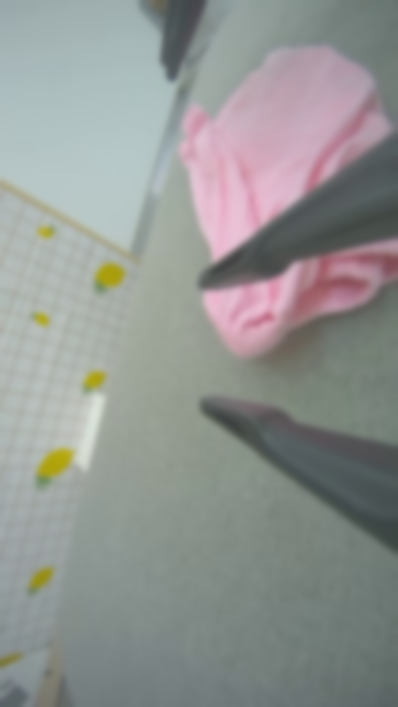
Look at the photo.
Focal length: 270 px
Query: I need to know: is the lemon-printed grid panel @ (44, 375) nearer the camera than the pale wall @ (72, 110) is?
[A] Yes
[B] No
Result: A
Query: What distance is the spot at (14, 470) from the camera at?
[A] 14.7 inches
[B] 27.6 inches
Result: B
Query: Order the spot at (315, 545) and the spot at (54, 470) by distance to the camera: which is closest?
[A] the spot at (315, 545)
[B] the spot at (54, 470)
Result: A
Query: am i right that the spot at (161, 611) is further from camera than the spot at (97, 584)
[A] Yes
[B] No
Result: B
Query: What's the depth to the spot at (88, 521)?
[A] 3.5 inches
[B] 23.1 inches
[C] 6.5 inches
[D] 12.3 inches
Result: D
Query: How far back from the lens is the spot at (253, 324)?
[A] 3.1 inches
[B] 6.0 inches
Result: B
